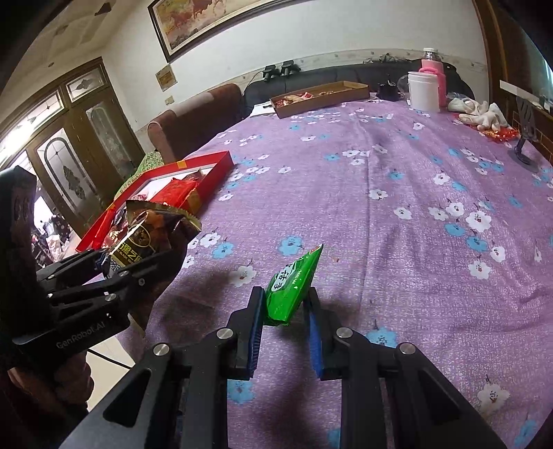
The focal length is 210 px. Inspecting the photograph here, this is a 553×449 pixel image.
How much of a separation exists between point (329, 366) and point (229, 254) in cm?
16.1

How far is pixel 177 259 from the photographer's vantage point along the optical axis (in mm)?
145

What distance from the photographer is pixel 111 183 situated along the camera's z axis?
7.643ft

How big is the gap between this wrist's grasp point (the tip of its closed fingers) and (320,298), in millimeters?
33

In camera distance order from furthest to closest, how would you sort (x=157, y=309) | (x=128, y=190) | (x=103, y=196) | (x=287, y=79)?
(x=103, y=196)
(x=287, y=79)
(x=128, y=190)
(x=157, y=309)

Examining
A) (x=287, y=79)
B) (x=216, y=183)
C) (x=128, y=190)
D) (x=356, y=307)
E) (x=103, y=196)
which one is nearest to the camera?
(x=356, y=307)

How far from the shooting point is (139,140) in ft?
8.615

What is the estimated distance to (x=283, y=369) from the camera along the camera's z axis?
4.51 inches

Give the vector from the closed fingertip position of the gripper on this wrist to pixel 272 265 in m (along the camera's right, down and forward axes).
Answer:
(-0.009, -0.013, 0.053)

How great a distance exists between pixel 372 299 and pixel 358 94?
0.625m

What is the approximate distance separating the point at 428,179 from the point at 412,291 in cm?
15.3

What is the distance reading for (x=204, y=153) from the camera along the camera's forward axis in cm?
47.1

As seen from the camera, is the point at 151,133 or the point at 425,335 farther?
the point at 151,133

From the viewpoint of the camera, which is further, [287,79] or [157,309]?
[287,79]

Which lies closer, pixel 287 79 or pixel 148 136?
pixel 148 136

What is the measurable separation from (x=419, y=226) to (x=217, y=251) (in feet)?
0.653

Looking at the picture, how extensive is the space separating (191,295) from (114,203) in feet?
1.174

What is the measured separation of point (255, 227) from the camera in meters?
0.225

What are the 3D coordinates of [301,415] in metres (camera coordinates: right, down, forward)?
(0.011, 0.100, 0.088)

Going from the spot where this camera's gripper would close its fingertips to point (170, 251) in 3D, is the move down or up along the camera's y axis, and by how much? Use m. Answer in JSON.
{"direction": "up", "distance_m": 0.026}

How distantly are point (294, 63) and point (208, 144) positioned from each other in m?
1.520

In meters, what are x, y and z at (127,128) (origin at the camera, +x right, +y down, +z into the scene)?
(-2.439, -1.717, 2.366)

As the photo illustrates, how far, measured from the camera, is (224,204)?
277 millimetres

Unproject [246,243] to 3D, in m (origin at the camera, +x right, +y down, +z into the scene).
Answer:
(-0.035, 0.006, 0.210)

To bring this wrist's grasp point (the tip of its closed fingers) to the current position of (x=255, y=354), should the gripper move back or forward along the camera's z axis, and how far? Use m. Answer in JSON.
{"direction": "back", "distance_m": 0.056}

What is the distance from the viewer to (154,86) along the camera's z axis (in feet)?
6.118

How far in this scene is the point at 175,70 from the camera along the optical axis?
5.412 ft
